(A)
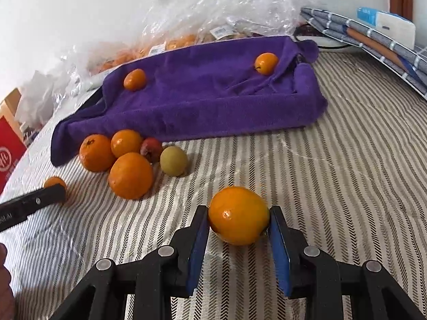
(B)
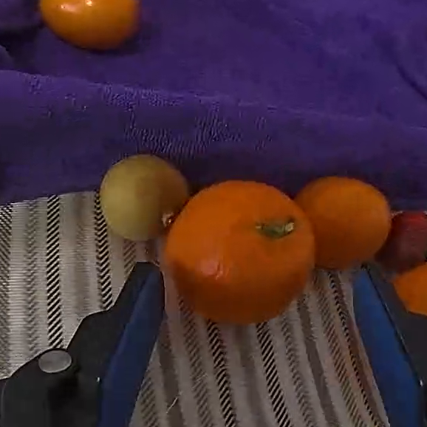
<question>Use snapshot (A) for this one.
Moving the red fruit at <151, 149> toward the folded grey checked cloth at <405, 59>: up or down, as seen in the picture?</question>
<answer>up</answer>
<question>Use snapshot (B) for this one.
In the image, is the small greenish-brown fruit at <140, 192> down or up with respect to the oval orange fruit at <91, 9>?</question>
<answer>down</answer>
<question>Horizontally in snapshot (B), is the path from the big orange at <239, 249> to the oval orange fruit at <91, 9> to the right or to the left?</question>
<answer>left</answer>
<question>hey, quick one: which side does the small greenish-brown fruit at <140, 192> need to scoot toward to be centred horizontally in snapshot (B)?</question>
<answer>right</answer>
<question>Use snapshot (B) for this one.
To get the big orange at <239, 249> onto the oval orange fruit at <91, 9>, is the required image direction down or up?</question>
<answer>up</answer>
